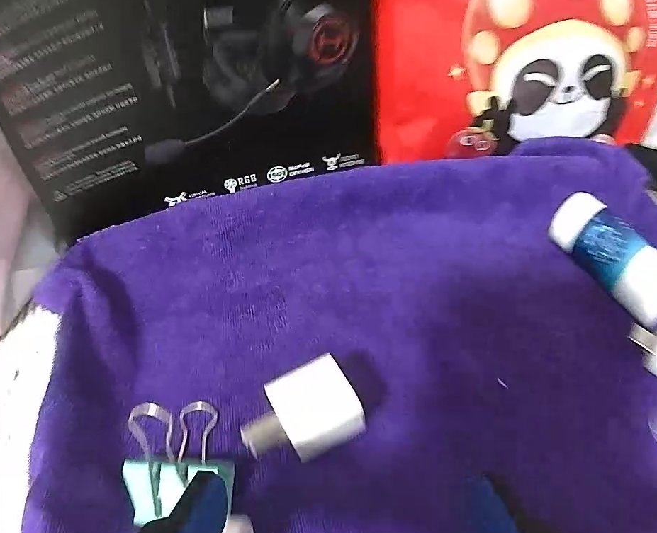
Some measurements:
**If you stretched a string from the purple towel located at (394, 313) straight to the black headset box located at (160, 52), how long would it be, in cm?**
In the real scene, the purple towel located at (394, 313) and the black headset box located at (160, 52) are separated by 17.9 cm, point to point.

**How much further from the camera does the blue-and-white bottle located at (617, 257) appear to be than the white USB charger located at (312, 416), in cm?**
The range offset of the blue-and-white bottle located at (617, 257) beyond the white USB charger located at (312, 416) is 3.8 cm.

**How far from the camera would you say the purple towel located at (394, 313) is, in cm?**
The depth of the purple towel located at (394, 313) is 20.3 cm.

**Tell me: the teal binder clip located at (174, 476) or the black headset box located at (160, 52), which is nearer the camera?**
Of the teal binder clip located at (174, 476) and the black headset box located at (160, 52), the one in front from the camera's view is the teal binder clip.

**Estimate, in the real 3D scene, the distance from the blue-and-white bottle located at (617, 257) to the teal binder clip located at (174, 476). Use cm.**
The distance from the blue-and-white bottle located at (617, 257) to the teal binder clip located at (174, 476) is 22.4 cm.

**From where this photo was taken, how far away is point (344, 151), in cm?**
The image puts point (344, 151) at a depth of 26.7 cm.

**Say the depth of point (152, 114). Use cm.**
The camera sees point (152, 114) at a depth of 21.5 cm.

